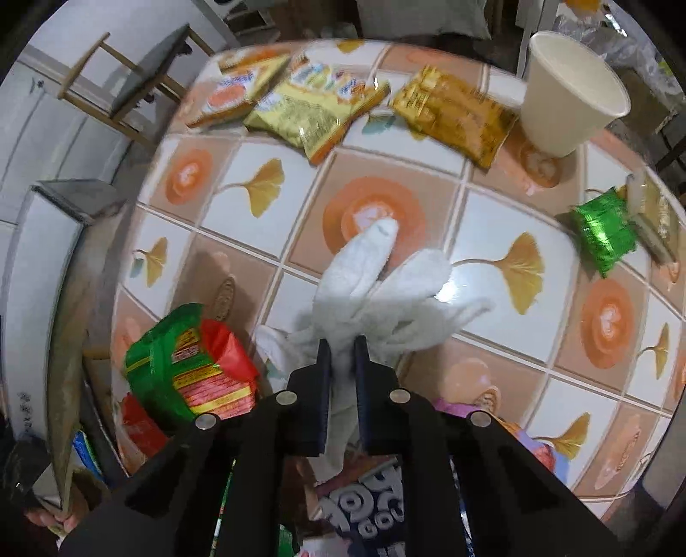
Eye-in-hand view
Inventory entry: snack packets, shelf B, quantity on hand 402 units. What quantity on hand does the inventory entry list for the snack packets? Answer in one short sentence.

The entry lists 402 units on hand.

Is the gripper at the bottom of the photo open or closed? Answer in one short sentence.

The gripper is slightly open, with a narrow gap between its fingers.

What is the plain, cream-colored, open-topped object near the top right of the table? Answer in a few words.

A cup

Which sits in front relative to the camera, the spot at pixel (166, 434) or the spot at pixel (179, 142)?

the spot at pixel (166, 434)

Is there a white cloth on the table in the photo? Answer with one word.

Yes

